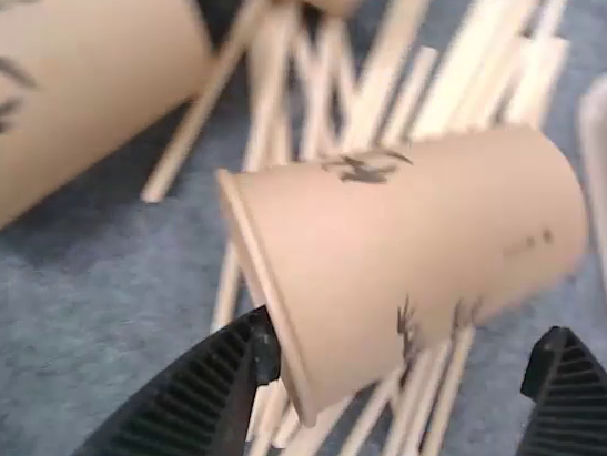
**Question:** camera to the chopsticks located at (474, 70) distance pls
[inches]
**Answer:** Maybe 7.3 in.

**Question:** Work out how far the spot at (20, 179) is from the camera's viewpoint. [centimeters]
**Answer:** About 12.5 cm.

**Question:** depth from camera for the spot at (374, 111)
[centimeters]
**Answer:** It's about 17.7 cm away.

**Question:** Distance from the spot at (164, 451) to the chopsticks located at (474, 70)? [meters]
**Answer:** Estimated: 0.164 m.

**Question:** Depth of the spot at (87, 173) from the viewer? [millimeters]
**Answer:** About 173 mm.

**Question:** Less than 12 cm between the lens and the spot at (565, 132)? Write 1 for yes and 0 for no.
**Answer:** 0

